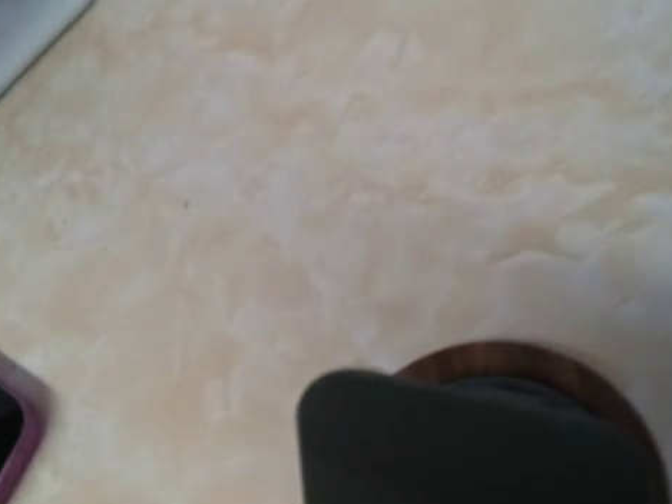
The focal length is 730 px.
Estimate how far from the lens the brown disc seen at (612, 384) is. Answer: 19.2 cm
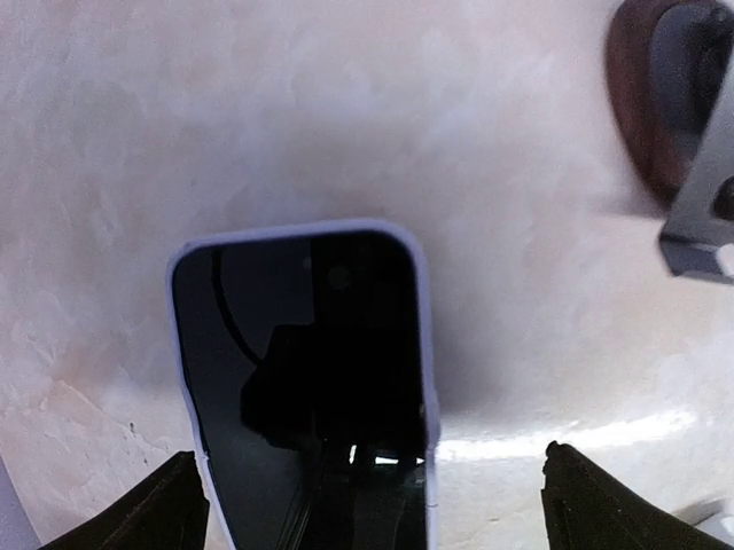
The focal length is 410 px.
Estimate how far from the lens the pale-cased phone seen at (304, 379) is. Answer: 11.8 cm
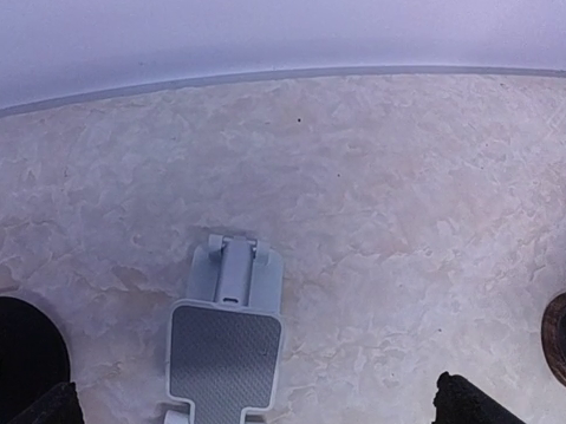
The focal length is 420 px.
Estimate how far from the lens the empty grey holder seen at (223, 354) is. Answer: 22.3 cm
